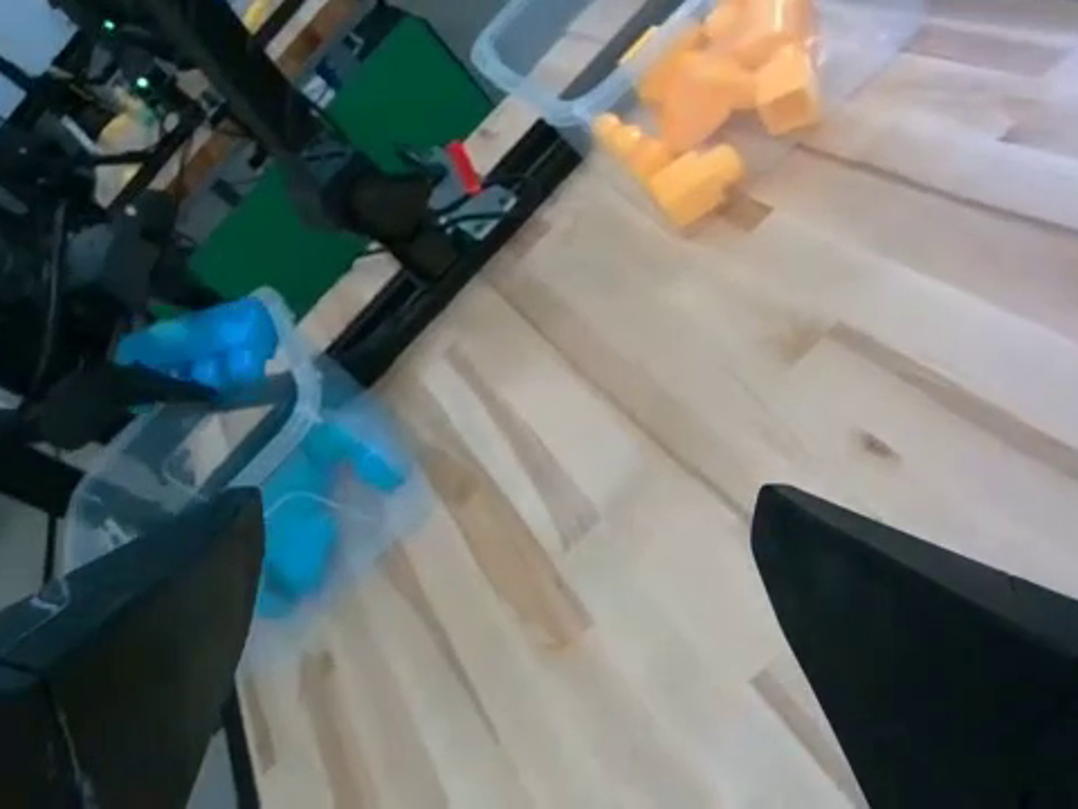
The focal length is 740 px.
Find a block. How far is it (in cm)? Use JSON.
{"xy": [787, 88], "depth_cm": 48.2}
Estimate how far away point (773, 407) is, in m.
0.416
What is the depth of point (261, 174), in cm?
151.6
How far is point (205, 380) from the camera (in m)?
0.504
